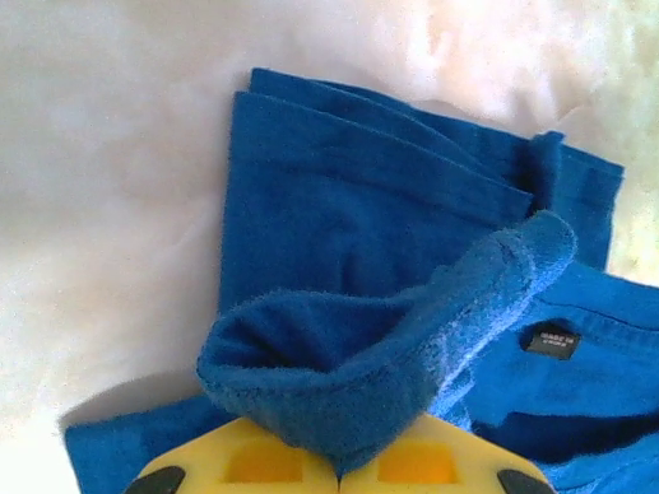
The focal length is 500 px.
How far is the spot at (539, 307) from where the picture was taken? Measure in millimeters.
Somewhere near 164 mm.
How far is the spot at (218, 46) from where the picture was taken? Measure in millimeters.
Somewhere near 133 mm.
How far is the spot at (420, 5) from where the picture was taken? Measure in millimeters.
Somewhere near 173 mm.
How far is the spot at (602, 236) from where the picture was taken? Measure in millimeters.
Somewhere near 267 mm.
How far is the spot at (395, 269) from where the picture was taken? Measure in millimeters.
Somewhere near 173 mm.
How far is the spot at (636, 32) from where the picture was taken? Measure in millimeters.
Somewhere near 271 mm.
